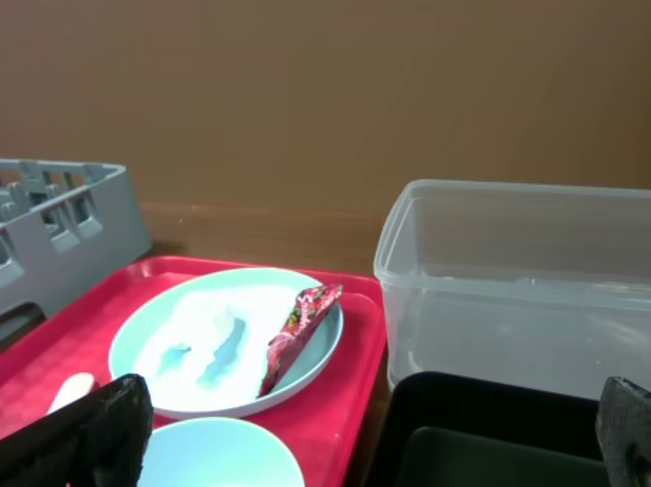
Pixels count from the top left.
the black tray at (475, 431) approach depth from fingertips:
15 centimetres.
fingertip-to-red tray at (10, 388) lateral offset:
Left by 28 centimetres.
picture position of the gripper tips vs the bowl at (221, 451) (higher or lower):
Higher.
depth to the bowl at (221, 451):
26 centimetres.
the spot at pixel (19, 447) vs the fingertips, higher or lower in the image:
Lower.
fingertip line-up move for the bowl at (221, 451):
Left by 9 centimetres, down by 15 centimetres.
